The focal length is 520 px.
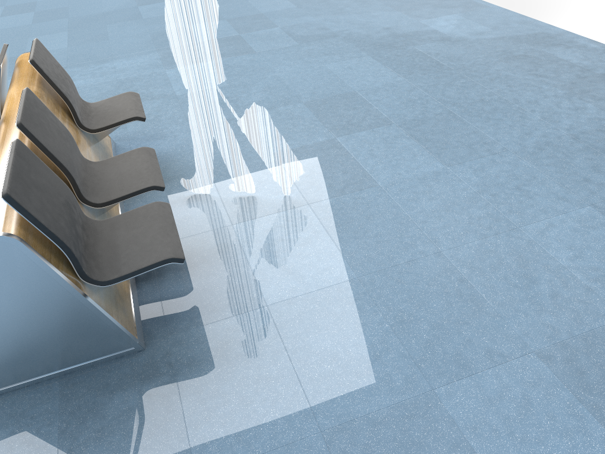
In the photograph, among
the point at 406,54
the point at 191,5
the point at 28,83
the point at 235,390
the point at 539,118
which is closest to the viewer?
the point at 235,390

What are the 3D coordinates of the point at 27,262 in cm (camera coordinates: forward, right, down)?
(199, -105, 14)

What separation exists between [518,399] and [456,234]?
3.48ft

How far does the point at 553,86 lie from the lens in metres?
4.39

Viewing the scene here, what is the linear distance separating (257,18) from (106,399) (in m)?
5.62

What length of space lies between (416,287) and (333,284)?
418mm

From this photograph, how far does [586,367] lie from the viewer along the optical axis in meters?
2.17

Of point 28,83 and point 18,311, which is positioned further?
point 28,83

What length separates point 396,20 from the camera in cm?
618

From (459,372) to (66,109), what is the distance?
2.89 m

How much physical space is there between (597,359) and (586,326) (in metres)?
0.18

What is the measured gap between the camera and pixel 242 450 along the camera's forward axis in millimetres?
1994

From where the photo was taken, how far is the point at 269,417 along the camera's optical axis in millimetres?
2098

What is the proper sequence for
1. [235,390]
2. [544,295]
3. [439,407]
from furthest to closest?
[544,295] > [235,390] > [439,407]

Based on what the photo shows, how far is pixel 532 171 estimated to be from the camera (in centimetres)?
338

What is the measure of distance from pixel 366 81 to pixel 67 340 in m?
3.48

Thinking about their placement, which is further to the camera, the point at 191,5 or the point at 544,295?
the point at 191,5

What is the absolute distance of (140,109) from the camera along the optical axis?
3.69 m

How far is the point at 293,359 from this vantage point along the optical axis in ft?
7.62

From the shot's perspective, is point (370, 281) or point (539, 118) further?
point (539, 118)

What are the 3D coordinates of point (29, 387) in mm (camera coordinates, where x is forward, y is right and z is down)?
(2309, -1202, 707)

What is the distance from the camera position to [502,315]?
7.98ft

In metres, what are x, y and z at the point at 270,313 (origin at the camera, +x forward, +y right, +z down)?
(2.56, -0.16, 0.42)
